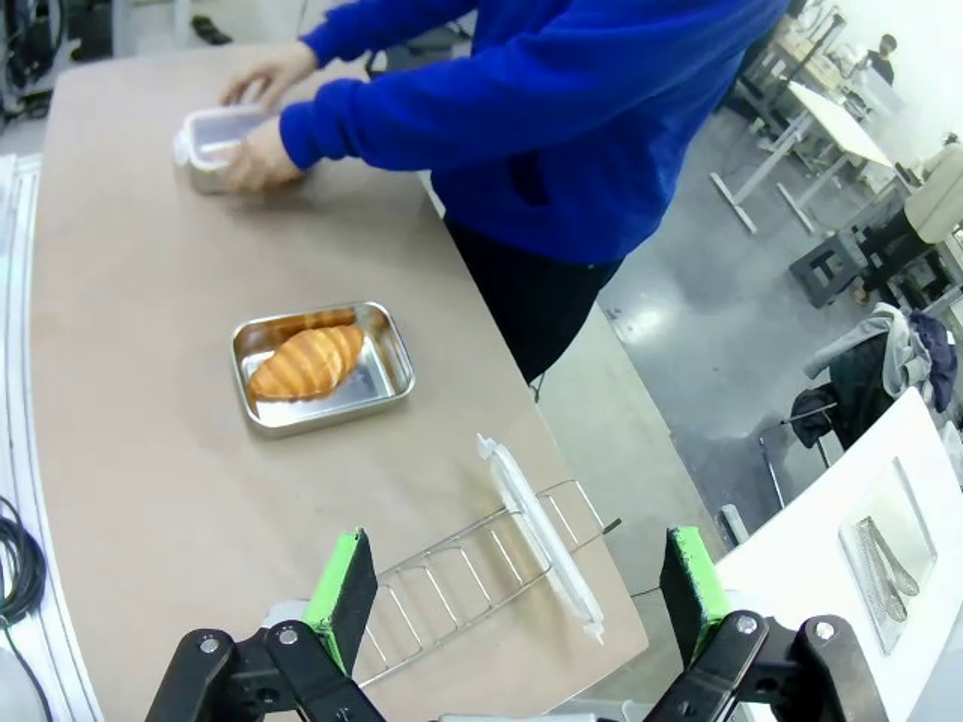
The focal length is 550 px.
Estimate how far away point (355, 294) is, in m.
0.682
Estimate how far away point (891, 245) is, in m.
2.823
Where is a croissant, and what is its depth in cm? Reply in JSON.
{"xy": [316, 360], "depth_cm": 57.4}
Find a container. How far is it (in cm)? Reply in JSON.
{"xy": [382, 379], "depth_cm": 63.7}
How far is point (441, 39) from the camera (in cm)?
197.9
